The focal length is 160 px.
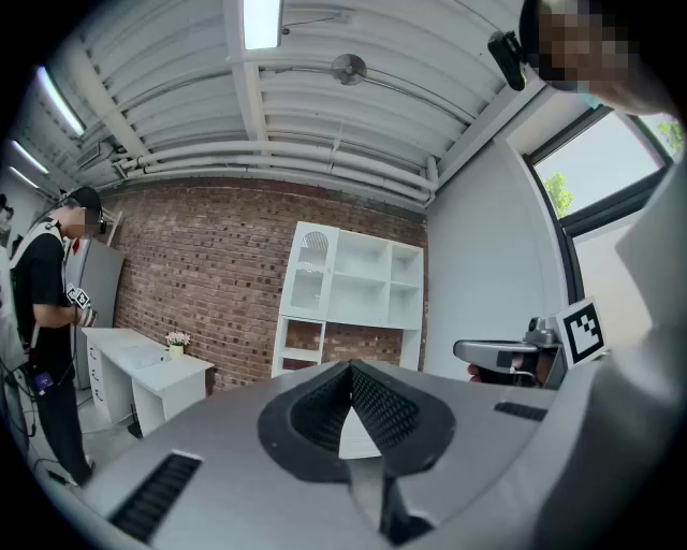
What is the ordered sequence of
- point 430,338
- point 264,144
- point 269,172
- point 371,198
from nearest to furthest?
1. point 264,144
2. point 269,172
3. point 430,338
4. point 371,198

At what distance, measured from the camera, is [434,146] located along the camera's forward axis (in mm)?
1196

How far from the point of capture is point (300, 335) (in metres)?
1.211

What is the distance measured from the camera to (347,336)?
1.286m

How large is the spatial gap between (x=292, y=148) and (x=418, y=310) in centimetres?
159.8

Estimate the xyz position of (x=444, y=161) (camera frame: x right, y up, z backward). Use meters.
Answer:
(0.959, 1.097, -1.223)

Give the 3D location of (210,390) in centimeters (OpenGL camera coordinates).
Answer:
(-112.0, -96.3, -94.1)

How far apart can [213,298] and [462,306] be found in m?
2.054

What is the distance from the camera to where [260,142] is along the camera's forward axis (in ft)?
3.308

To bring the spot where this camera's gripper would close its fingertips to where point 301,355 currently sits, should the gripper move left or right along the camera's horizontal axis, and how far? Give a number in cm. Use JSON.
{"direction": "left", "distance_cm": 29.7}

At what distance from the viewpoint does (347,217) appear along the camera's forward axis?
1.505 m

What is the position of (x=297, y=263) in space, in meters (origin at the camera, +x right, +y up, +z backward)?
(-0.305, 0.074, -1.013)

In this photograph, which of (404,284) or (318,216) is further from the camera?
(318,216)

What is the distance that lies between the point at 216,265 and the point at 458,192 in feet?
7.509

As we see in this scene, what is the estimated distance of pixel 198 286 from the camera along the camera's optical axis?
110.4cm

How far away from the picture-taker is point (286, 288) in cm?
96.9

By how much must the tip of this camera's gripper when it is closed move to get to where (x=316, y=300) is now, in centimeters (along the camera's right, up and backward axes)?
(-19.3, -10.5, -89.8)

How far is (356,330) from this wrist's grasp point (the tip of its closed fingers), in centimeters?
127.5

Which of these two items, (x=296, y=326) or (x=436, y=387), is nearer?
(x=436, y=387)

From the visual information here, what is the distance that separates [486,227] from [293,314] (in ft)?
4.974

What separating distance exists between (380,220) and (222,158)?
5.444 ft

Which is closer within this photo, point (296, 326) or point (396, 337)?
point (296, 326)

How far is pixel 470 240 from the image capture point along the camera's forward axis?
1.123 m

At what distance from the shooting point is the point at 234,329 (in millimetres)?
1111

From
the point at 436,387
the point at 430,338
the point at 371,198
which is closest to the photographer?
the point at 436,387

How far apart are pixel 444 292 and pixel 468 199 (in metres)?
0.871

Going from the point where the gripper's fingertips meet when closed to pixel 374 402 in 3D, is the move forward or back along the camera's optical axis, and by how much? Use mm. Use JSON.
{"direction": "back", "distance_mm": 29}
